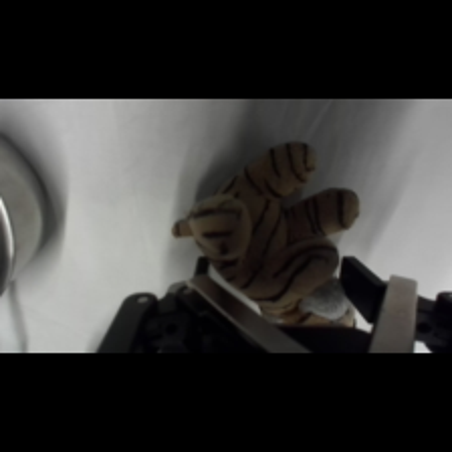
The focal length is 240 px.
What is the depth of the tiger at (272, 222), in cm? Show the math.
Physical size ≈ 7.9 cm
Edges: (230, 180), (330, 280)
Size in the image = √((330 − 230)² + (280 − 180)²) = 141 px
Distance from the camera = focal length × physical size / size in the image = 240 × 7.9 / 141 = 13.4 cm
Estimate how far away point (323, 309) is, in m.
0.14
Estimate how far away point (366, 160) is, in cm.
16.9
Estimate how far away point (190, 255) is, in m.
0.19
